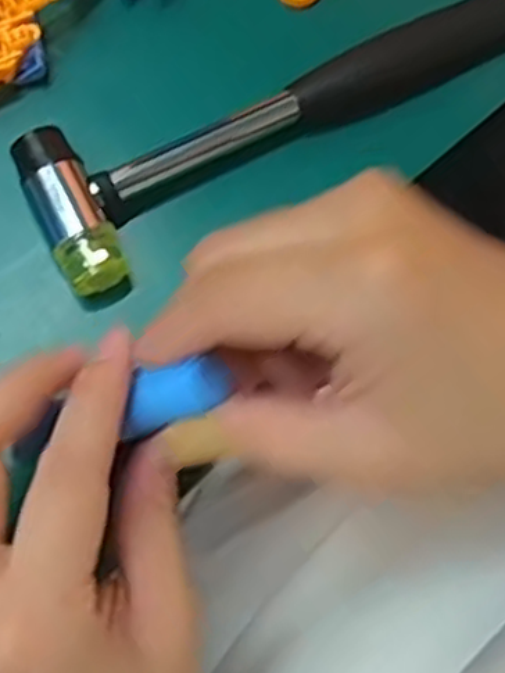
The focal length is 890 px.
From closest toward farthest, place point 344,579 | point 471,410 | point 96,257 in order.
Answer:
point 471,410 → point 96,257 → point 344,579

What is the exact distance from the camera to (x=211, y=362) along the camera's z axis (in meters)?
0.243

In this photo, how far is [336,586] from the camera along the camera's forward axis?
1.163ft

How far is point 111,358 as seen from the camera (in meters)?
0.248

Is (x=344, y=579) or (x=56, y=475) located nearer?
(x=56, y=475)

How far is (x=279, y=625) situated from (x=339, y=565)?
3.2 centimetres

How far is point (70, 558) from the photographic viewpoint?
8.81 inches

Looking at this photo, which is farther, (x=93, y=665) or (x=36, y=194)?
(x=36, y=194)

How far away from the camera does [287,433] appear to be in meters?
0.239

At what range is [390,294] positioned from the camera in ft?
0.680

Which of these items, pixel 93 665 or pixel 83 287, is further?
pixel 83 287

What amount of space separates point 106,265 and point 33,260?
0.037 m

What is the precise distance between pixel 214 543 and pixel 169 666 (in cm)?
11.5

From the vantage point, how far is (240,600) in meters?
0.356

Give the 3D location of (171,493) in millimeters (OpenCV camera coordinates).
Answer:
(-24, 45, 265)

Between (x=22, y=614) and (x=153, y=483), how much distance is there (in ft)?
0.201

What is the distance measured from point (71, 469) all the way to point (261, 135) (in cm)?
15.9

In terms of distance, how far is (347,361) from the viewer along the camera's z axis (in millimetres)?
218

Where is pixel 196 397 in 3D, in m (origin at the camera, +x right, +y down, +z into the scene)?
(-0.015, 0.016, 0.245)

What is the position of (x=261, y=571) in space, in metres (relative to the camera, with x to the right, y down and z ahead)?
(0.003, 0.090, 0.358)

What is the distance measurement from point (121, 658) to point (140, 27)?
236 mm

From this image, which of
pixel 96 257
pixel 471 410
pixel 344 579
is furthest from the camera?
pixel 344 579

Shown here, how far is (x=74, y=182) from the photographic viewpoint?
1.038ft
